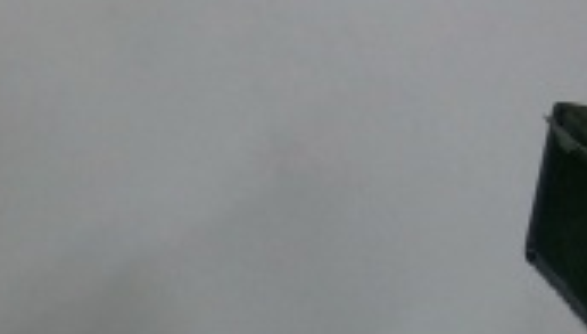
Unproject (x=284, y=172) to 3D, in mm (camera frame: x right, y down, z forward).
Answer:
(-2, 1, 167)

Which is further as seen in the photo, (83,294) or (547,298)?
(547,298)

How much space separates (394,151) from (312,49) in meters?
0.03

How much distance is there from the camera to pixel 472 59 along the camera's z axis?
0.20 metres

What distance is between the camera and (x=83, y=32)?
17.1 cm

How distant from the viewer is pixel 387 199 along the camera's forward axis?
0.17 m

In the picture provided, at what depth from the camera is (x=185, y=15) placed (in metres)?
0.18

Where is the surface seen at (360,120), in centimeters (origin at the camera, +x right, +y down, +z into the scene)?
(1.5, -1.1, 18.1)

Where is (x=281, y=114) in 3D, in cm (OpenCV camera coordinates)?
(-0.3, -1.2, 17.5)

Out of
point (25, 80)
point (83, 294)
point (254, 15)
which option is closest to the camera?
point (83, 294)

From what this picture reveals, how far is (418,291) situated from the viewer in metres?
0.16

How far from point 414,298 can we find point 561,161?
0.07 m

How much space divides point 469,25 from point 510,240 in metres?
0.06

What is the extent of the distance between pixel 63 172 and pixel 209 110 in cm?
3.7

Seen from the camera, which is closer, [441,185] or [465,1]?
[441,185]

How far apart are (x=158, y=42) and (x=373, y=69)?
0.06m

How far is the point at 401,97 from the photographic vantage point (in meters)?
0.19

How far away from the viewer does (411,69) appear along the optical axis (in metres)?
0.19

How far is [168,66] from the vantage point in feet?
0.57

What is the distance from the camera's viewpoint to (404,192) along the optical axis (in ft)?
0.57

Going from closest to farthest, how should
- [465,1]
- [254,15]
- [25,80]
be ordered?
[25,80]
[254,15]
[465,1]

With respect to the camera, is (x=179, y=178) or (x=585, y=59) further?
(x=585, y=59)
